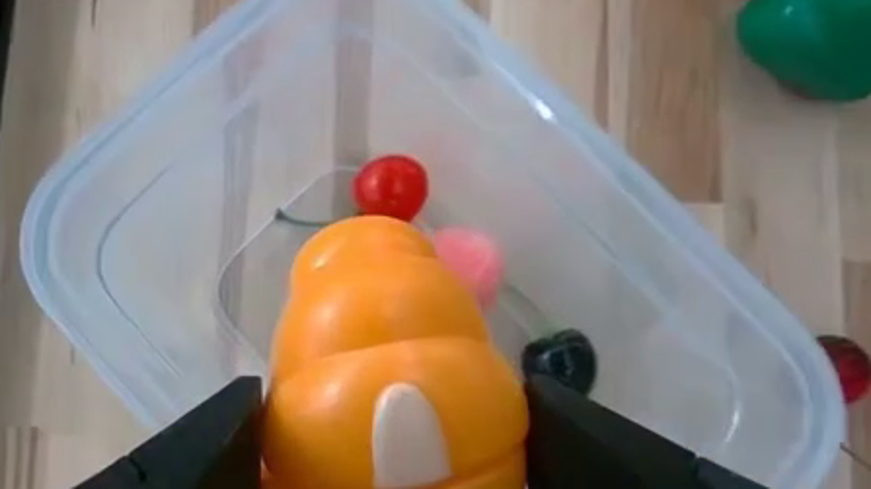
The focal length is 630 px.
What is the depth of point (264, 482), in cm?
9.6
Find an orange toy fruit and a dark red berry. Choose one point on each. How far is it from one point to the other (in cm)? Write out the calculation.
Orange toy fruit: at (394, 423), depth ≈ 8.5 cm
Dark red berry: at (560, 355), depth ≈ 21.0 cm
Gap in the image plane ≈ 6.5 cm
Depth gap = 21.0 − 8.5 = 12.5 cm
Distance = √(gap in the image plane² + depth gap²) = √(6.5² + 12.5²) = 14.1 cm
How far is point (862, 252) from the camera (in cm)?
23.4
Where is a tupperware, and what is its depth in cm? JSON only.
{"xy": [351, 69], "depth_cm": 24.2}
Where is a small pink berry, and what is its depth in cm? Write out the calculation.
Location: (468, 252)
Edges: (448, 228), (500, 286)
Size in the image = √((500 − 448)² + (286 − 228)²) = 78 px
True size ≈ 2.5 cm
Depth = focal length × true size ÷ size in the image = 630 × 2.5 ÷ 78 = 20.2 cm
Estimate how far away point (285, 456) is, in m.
0.090
